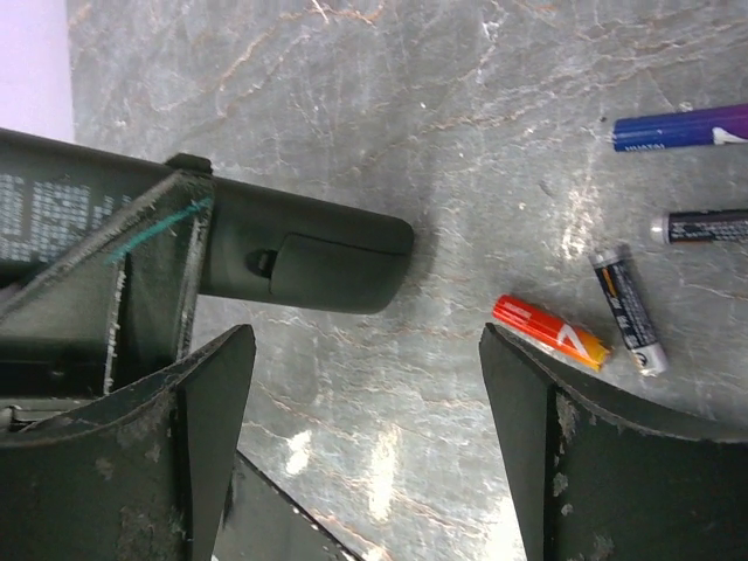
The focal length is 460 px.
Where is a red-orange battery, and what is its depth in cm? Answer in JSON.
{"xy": [580, 345], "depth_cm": 15.7}
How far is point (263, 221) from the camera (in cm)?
16.6
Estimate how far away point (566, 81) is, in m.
0.157
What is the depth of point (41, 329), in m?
0.143
